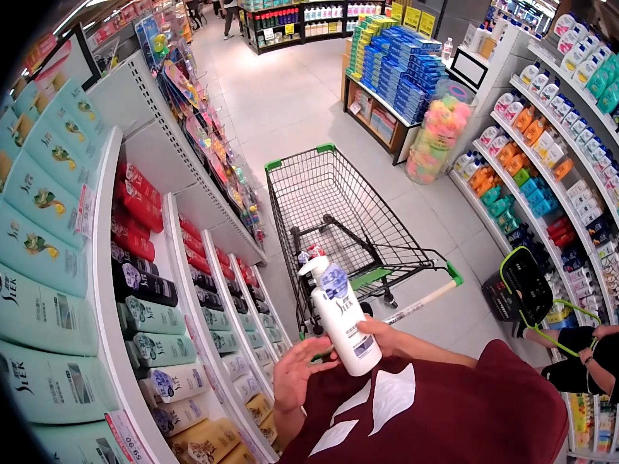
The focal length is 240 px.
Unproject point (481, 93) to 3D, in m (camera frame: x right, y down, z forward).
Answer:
(1.061, -0.917, 1.026)

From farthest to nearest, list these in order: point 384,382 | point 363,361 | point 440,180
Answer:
point 440,180
point 363,361
point 384,382

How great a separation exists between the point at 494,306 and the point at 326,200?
1474mm

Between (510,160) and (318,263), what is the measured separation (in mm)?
1653

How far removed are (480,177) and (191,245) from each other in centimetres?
194.5

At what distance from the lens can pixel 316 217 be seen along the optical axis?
1.282m

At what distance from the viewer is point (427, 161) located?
1.557 m

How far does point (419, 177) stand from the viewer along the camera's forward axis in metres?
1.702

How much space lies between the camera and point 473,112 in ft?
3.657

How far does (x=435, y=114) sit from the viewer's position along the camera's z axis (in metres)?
1.235

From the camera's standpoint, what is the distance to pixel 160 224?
604 millimetres

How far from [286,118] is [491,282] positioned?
2.410 metres

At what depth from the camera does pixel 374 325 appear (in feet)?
1.189

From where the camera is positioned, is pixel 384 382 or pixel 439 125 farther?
pixel 439 125

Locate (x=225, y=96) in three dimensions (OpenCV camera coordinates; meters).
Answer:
(-1.191, -1.808, 2.673)

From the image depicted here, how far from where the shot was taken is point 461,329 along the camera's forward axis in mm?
1337

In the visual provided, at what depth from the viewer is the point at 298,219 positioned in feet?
4.182

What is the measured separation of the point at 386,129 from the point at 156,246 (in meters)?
1.905

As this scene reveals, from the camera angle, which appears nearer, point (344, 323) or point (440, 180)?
point (344, 323)

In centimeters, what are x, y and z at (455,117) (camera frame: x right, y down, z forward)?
(89.8, -74.0, 116.2)

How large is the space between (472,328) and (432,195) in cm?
113.2

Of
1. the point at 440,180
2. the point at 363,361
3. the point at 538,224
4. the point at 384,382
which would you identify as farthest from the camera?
the point at 440,180
